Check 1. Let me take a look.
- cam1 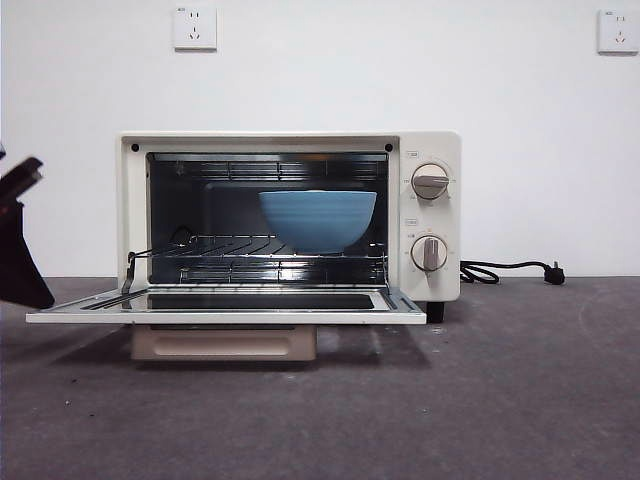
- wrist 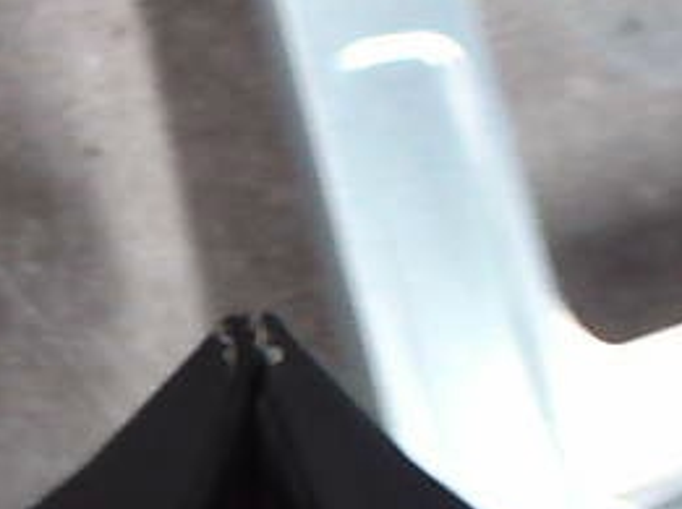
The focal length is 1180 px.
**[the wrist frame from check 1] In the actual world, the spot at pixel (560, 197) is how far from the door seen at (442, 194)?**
82 mm

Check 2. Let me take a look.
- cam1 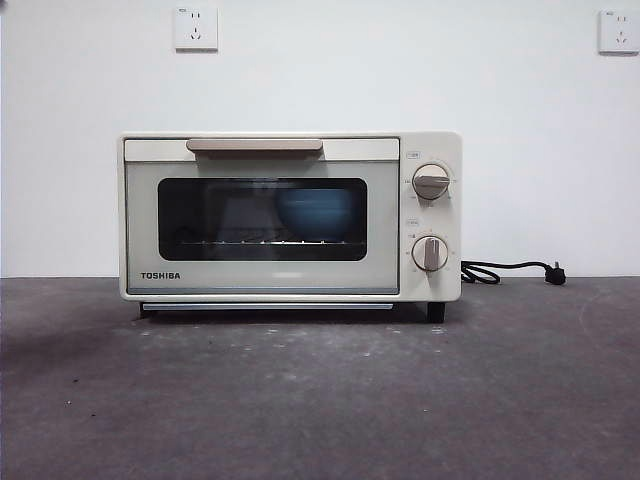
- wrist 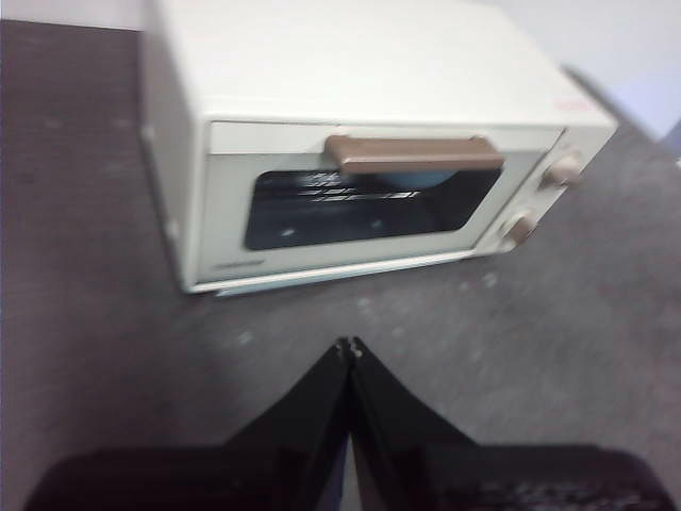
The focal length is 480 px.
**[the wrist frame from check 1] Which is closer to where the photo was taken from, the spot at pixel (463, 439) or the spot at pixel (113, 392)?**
the spot at pixel (463, 439)

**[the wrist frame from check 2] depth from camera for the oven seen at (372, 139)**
325 mm

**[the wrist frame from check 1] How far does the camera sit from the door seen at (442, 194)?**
153 mm

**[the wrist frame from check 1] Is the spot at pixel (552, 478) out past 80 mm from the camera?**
yes

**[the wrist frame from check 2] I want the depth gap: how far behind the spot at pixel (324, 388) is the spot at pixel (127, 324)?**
301 mm

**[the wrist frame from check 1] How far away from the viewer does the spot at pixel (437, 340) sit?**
149 mm

